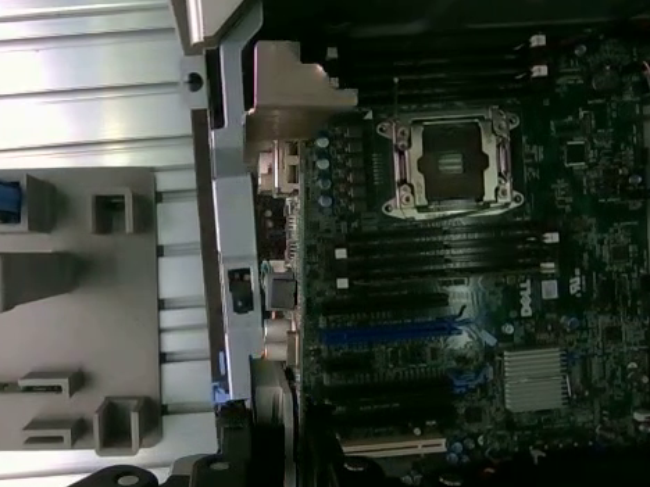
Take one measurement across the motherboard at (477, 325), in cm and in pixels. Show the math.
True size ≈ 25.6 cm
Edge pixels: (460, 101), (487, 455)
Size in the image = sqrt((487 - 460)^2 + (455 - 101)^2) = 355 px
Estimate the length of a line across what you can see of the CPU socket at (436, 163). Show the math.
True size ≈ 8.2 cm
Edge pixels: (394, 166), (509, 160)
Size in the image = sqrt((509 - 394)^2 + (166 - 160)^2) = 115 px
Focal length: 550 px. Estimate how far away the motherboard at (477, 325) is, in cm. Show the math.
Distance from the camera = focal length * true size / size in the image = 550 * 25.6 / 355 = 39.7 cm
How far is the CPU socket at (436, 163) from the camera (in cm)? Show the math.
Distance from the camera = focal length * true size / size in the image = 550 * 8.2 / 115 = 39.2 cm
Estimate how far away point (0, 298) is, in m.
0.26
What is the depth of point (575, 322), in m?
0.39
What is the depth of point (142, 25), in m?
0.40
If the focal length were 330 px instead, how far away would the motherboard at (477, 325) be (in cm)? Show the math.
Distance from the camera = focal length * true size / size in the image = 330 * 25.6 / 355 = 23.8 cm
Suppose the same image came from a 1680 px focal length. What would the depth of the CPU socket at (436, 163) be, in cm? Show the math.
Distance from the camera = focal length * true size / size in the image = 1680 * 8.2 / 115 = 119.8 cm
